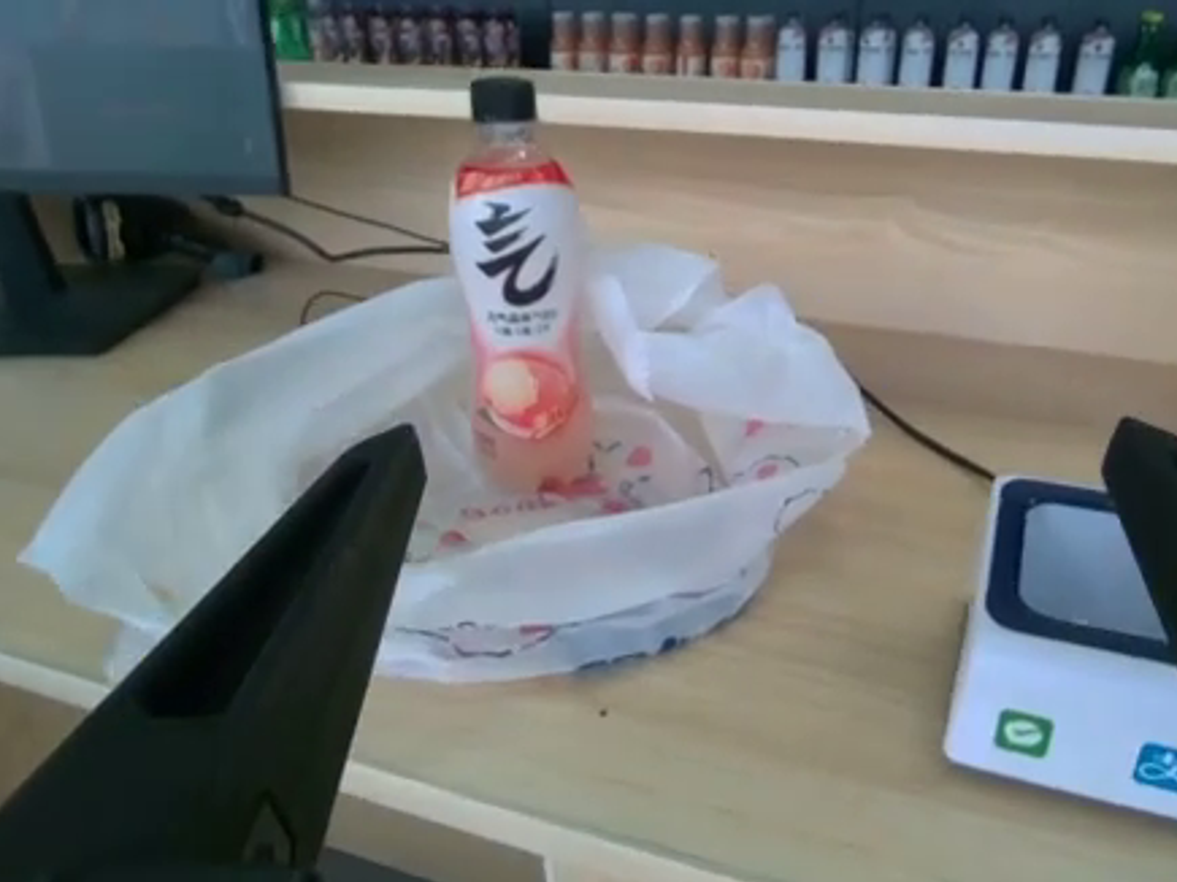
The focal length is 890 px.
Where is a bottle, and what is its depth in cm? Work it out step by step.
Pixel: (520, 247)
Endpoints: (498, 76), (546, 481)
Apparent size = sqrt((546 - 498)**2 + (481 - 76)**2) = 408 px
Real size ~ 20.4 cm
Depth = focal length * real size / apparent size = 890 * 20.4 / 408 = 44.5 cm
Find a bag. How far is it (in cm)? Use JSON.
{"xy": [561, 580], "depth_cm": 36.0}
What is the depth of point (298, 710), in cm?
8.2
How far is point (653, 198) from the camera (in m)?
0.717
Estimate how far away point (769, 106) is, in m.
0.561
